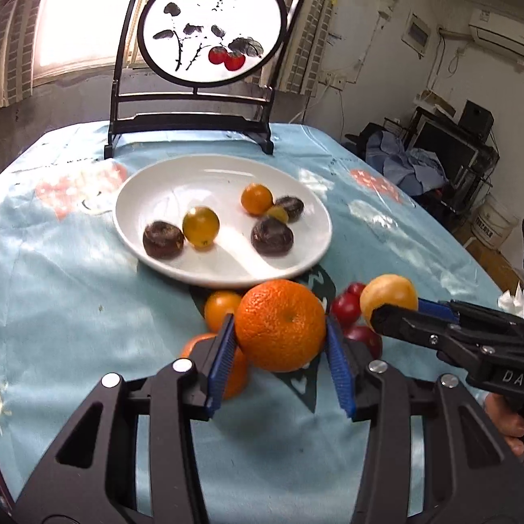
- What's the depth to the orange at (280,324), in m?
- Somewhere near 0.101 m.
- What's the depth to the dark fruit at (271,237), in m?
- Somewhere near 0.251 m.
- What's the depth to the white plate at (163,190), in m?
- Somewhere near 0.295 m.
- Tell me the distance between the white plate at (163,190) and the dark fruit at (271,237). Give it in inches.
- Around 6.6 in, point to point.
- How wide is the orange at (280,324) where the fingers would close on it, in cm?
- 4.1 cm or so.
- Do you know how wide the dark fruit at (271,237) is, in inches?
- Somewhere near 1.7 in.
